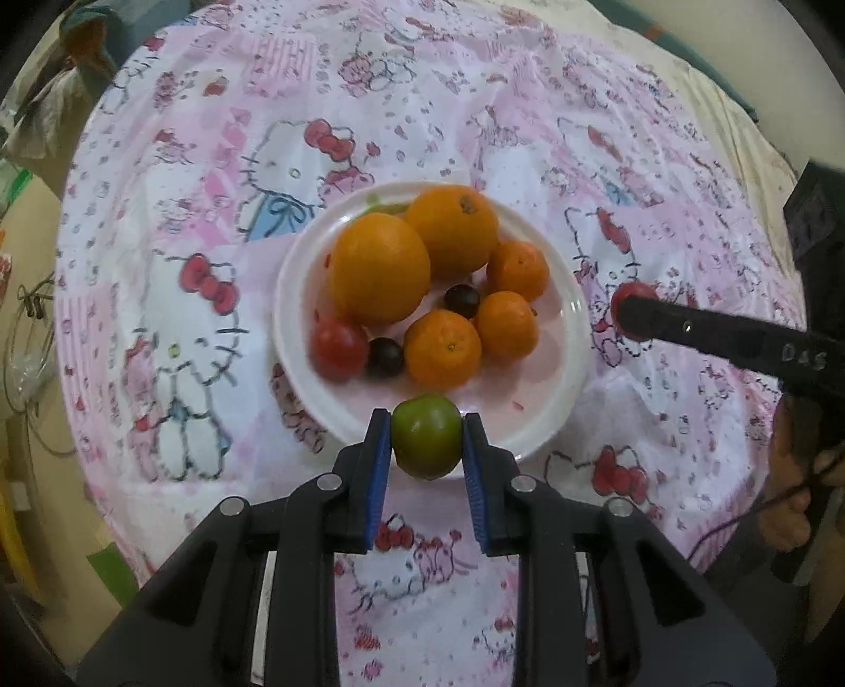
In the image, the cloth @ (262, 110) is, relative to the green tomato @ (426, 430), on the left.
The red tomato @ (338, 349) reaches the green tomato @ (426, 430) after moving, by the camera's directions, 4 cm to the right, 3 cm down and 5 cm back.
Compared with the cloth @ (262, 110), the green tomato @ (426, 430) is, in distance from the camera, closer.
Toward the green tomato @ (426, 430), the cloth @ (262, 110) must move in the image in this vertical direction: down.
